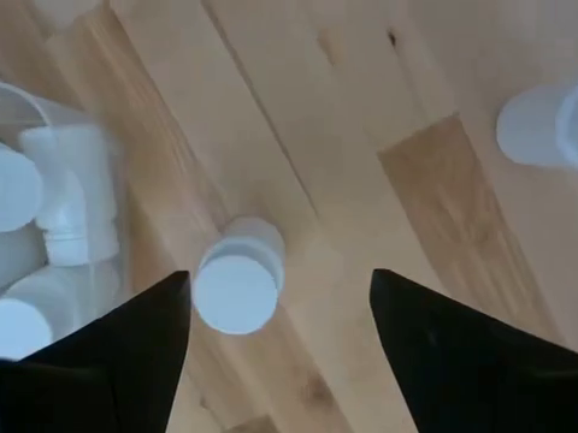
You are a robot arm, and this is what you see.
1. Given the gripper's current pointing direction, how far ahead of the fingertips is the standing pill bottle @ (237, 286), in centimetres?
4.6
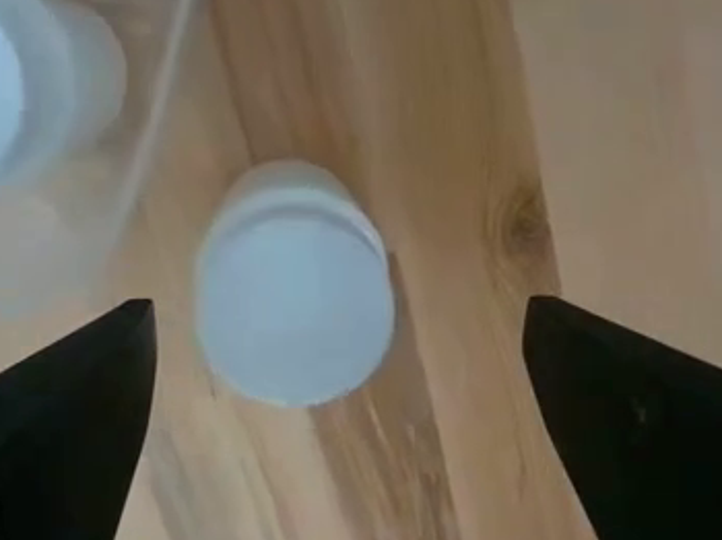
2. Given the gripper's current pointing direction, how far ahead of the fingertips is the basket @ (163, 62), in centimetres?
8.5
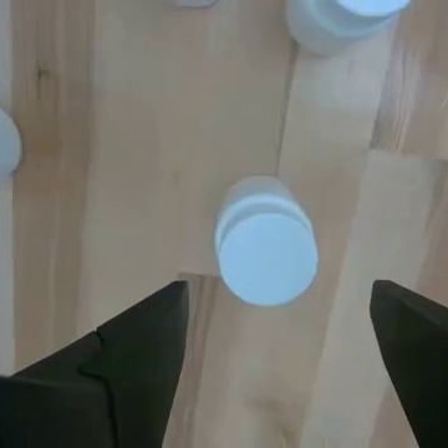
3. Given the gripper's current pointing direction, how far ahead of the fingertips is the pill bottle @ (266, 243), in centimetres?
3.5
